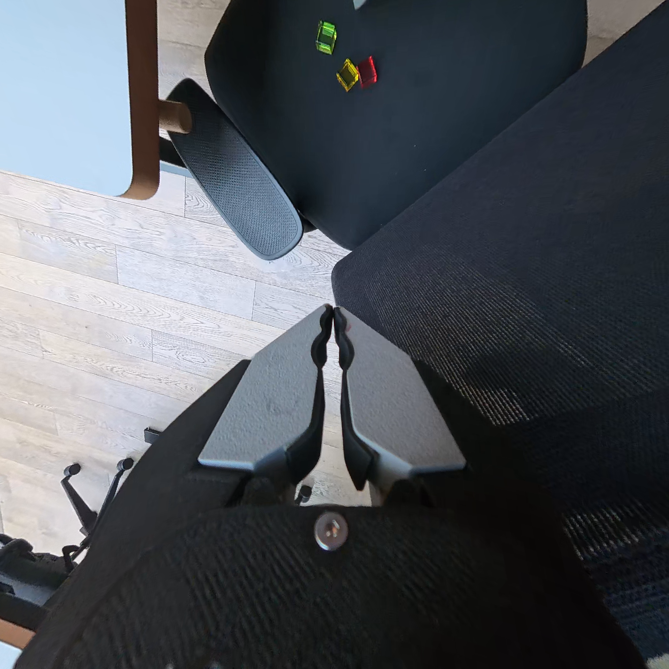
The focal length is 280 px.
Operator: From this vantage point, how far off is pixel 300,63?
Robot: approx. 0.451 m
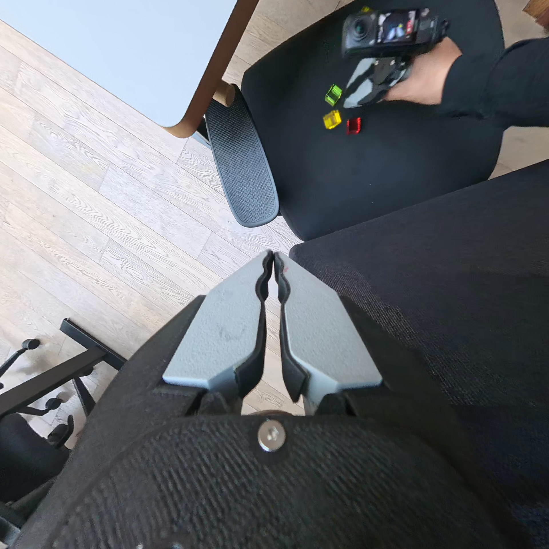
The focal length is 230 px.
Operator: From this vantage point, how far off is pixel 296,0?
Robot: approx. 0.870 m
